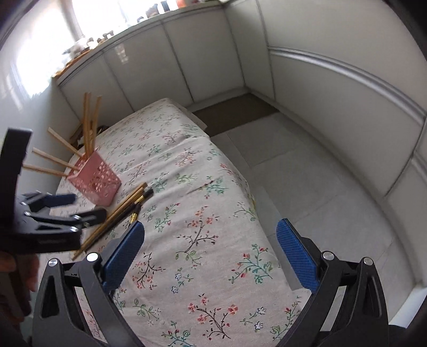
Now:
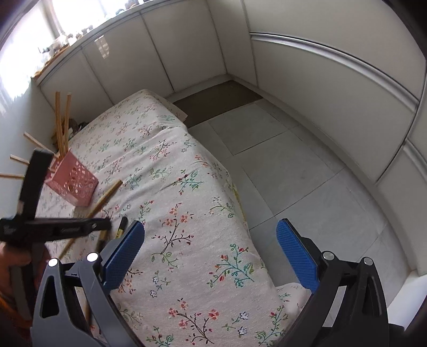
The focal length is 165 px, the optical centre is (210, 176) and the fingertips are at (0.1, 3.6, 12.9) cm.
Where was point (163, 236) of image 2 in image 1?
[188, 235]
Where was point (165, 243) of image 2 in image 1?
[190, 243]
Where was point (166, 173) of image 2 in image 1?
[192, 179]
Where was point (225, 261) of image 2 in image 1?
[247, 259]
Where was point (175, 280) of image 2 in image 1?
[197, 276]
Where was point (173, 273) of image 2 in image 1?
[196, 270]
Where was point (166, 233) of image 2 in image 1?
[192, 233]
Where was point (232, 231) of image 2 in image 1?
[254, 232]
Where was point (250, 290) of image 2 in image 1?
[269, 286]
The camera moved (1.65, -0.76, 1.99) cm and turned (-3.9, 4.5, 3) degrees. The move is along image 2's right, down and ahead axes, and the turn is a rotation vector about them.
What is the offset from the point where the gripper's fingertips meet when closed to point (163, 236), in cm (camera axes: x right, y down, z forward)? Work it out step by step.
In image 1: (188, 235)
Lens distortion: too large to triangulate
Depth by eye ≈ 18.7 cm
Right of the camera ≈ -5.8 cm
Down from the camera ≈ 7.3 cm
Offset = (right, down, depth) - fingertips = (-5.8, 7.3, 18.7) - (0.1, 3.6, 12.9) = (-5.9, 3.7, 5.8) cm
Between the fingers? no
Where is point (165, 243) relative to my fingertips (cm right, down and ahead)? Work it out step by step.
In image 1: (190, 243)
Lens distortion: too large to triangulate
Depth by eye ≈ 18.0 cm
Right of the camera ≈ -5.4 cm
Down from the camera ≈ 8.0 cm
Offset = (right, down, depth) - fingertips = (-5.4, 8.0, 18.0) - (0.1, 3.6, 12.9) = (-5.5, 4.4, 5.1) cm
Between the fingers? no
